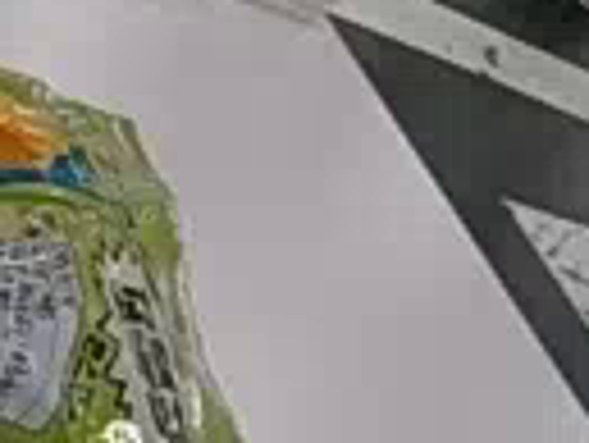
**Question:** Say the depth of pixel (326, 431).
**Answer:** Around 396 mm.

**Question:** From where this photo was taken, how far away is pixel (152, 134)?
**Answer:** About 493 mm.

**Question:** Compute the depth of pixel (527, 216) in camera coordinates.
**Answer:** Somewhere near 2964 mm.

**Question:** How far off is pixel (349, 431) from whoever took this picture?
**Answer:** Looks like 404 mm.

